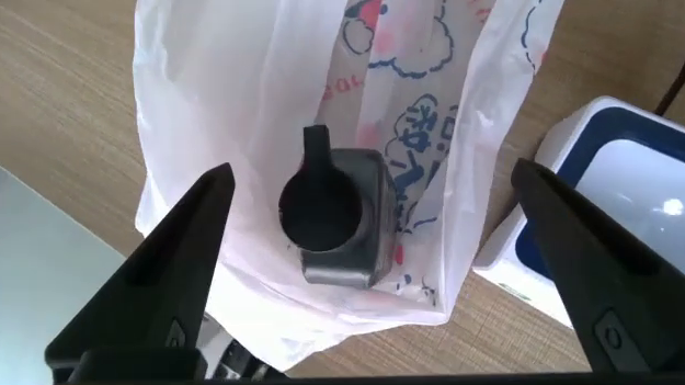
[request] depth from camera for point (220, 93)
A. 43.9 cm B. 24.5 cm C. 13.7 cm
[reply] B.
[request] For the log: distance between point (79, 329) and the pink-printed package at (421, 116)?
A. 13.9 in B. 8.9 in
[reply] B.
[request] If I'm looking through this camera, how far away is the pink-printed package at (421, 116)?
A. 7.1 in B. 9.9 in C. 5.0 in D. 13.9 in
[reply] B.
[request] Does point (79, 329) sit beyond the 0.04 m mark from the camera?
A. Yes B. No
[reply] A.
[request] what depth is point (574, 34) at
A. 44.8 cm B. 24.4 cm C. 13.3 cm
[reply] B.
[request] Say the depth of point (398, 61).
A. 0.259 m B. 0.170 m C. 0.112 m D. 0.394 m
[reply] A.
